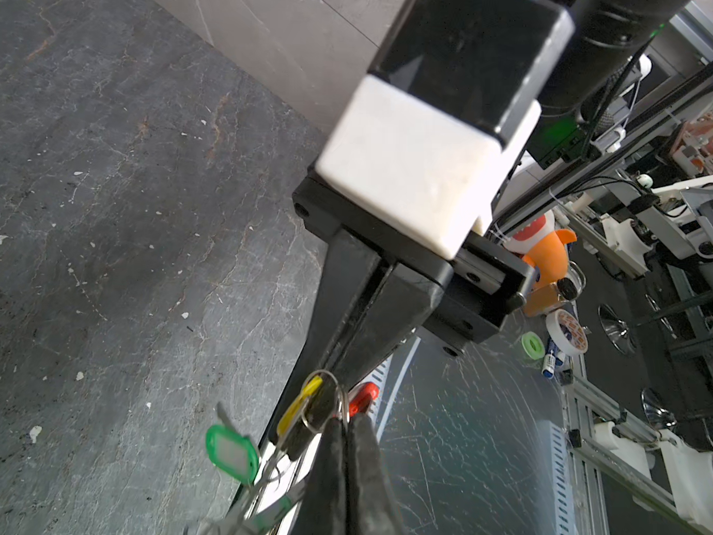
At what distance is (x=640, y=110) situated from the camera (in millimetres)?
566

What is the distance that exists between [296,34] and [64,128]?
0.44 meters

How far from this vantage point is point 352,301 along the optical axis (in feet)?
0.43

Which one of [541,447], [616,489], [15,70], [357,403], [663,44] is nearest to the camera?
[357,403]

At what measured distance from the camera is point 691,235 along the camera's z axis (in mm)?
634

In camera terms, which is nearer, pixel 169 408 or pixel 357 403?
pixel 357 403

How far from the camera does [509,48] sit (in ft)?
0.20

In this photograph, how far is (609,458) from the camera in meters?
0.67

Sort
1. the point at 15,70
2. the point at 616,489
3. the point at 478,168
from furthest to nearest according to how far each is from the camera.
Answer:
the point at 616,489, the point at 15,70, the point at 478,168

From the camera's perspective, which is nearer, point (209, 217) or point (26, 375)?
point (26, 375)

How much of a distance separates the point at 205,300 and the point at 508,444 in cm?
51.6

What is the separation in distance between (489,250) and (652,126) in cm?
63.9

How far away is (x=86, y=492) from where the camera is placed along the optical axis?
1.064ft

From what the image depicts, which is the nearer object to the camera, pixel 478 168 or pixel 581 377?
pixel 478 168

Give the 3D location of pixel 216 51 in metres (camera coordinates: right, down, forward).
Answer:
(-0.285, -0.410, 0.668)

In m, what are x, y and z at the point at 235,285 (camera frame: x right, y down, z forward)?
(-0.167, 0.022, 0.479)

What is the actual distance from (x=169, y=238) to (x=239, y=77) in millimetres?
382

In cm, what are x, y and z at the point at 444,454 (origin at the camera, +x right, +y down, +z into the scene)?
(12.6, 25.0, 52.5)

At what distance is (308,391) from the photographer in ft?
0.42

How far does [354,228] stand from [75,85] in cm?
59.5

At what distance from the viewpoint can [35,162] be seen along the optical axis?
415 millimetres

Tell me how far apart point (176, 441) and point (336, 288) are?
34.3 centimetres

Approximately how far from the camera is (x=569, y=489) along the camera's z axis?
2.021 ft
